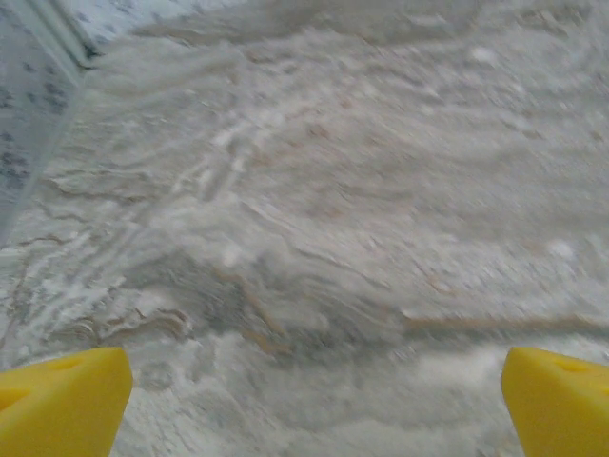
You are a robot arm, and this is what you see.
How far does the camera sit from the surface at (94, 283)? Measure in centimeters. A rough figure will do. About 23 centimeters.
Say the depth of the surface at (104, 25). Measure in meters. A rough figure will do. It's about 0.45 meters away.
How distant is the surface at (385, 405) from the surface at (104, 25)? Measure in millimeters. approx 517 millimeters
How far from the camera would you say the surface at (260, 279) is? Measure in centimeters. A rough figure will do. Roughly 21 centimeters from the viewpoint.
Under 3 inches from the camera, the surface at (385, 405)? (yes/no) no
